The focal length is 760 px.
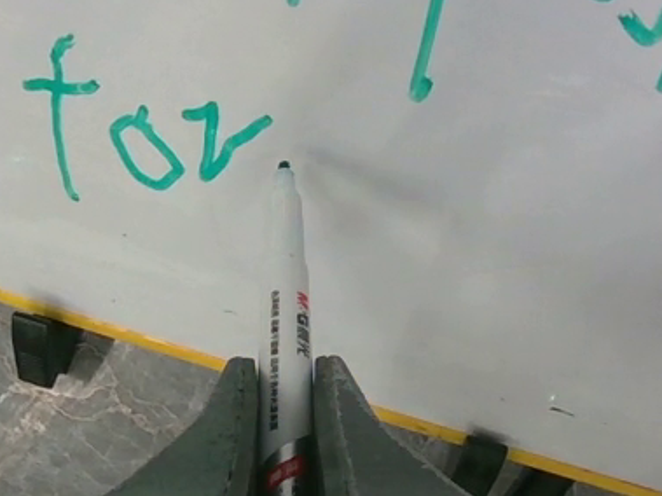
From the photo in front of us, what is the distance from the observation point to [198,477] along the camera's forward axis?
85mm

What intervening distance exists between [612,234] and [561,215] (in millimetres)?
13

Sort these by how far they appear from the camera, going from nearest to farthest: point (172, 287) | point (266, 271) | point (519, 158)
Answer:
point (266, 271)
point (519, 158)
point (172, 287)

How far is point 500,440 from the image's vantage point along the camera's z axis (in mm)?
238

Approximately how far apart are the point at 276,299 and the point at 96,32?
84 millimetres

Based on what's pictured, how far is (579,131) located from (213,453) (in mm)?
113

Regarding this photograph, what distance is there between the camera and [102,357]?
0.901ft

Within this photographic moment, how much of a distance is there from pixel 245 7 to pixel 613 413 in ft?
0.49

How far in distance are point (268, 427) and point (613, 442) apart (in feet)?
0.46

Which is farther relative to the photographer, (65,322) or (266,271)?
(65,322)

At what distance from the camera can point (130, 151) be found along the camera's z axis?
0.20 meters

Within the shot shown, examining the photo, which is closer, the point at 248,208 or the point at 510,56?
the point at 510,56

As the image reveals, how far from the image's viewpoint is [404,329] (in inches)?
8.59

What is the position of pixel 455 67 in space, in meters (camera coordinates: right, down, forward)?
(0.026, -0.039, 0.165)

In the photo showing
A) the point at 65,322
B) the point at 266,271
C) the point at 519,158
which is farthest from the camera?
the point at 65,322

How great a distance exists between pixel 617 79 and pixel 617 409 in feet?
0.34

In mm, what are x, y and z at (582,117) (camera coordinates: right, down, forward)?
(54, -28, 165)

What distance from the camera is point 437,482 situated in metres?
0.09

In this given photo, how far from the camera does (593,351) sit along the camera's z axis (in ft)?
0.68

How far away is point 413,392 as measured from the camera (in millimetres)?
234

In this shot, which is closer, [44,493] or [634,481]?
[634,481]

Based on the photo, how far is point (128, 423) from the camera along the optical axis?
27.2 cm

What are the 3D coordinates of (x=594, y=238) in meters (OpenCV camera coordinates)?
(0.063, -0.002, 0.184)
